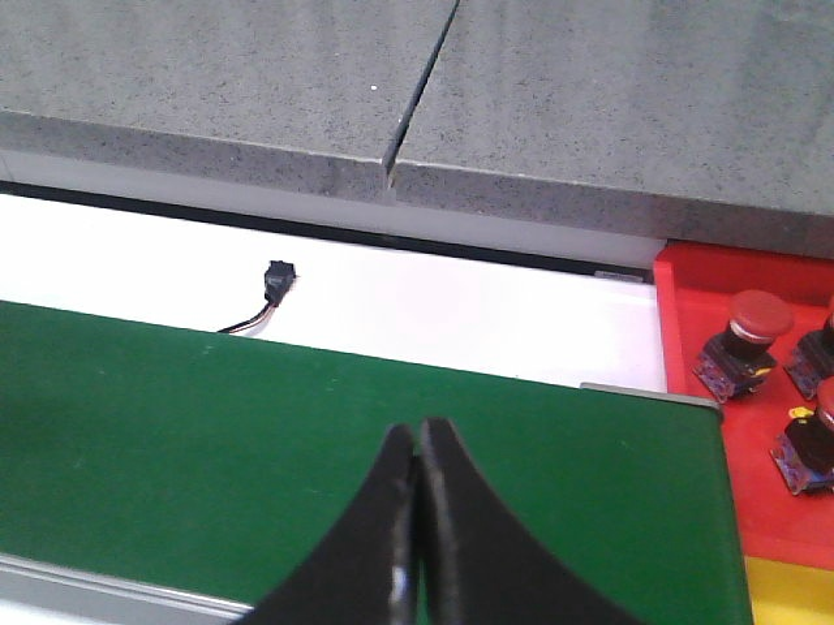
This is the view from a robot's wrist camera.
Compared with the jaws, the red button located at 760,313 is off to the right.
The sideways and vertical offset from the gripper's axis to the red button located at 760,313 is 8.2 in to the right and 3.1 in down.
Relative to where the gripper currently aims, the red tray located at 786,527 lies 8.5 in to the right and 7.5 in down.
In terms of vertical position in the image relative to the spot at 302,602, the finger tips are further up.
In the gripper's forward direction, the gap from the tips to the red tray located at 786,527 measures 8.4 in.
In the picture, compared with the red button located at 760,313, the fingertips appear lower.
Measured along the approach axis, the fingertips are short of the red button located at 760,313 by 10.8 in.
